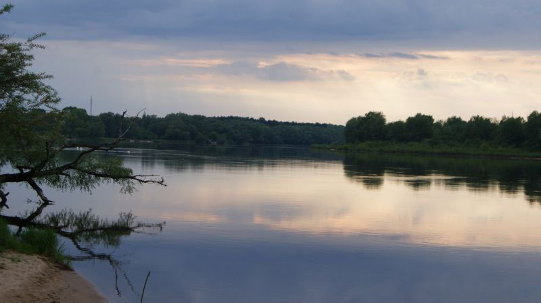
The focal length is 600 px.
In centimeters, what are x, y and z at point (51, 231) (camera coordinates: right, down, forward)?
(-661, 242, 1795)

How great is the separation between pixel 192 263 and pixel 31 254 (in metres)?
4.67

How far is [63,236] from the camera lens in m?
21.4

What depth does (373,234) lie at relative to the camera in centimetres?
2438

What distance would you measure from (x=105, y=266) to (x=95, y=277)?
1.31 meters

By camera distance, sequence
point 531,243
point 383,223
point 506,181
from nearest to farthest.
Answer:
point 531,243 → point 383,223 → point 506,181

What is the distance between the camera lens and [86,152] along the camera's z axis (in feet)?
85.4

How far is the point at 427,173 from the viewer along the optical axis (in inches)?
2542

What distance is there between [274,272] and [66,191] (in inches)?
834

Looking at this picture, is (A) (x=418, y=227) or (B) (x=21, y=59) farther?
(A) (x=418, y=227)

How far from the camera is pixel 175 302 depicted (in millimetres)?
14539

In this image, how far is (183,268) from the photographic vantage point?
1769 cm

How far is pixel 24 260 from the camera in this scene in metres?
15.0

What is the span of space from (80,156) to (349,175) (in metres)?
36.6

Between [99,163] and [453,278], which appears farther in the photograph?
[99,163]

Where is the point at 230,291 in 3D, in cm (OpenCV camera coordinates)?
(-103, 367, 1558)

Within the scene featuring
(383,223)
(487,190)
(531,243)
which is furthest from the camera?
(487,190)

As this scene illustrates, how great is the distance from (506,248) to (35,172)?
63.7ft

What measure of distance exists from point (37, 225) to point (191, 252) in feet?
24.1

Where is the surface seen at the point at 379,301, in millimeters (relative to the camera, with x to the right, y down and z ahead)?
(2821, 3878, 15406)

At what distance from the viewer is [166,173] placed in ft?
170

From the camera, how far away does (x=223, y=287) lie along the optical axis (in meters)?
16.0

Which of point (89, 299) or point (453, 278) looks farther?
point (453, 278)
